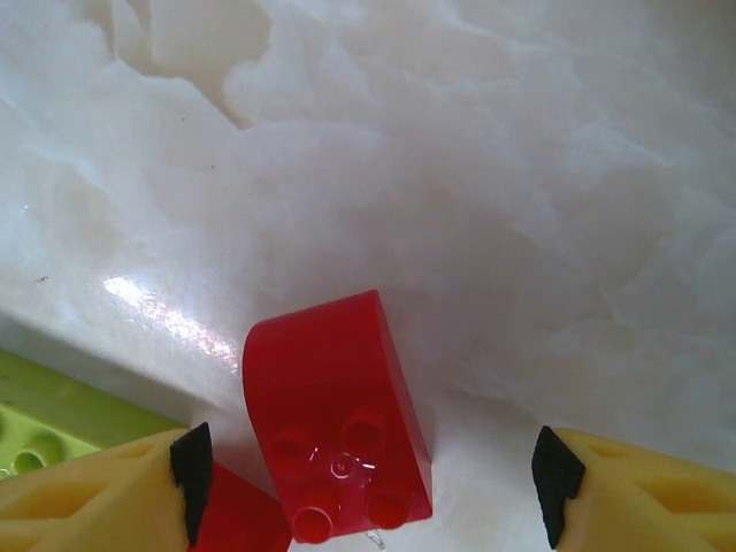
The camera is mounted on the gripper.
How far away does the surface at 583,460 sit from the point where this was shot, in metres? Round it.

0.07

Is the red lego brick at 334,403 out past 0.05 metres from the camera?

yep

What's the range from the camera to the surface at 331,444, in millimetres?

94

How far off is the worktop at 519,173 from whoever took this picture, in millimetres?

99

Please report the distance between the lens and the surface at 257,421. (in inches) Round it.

4

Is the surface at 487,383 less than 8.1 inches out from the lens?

yep

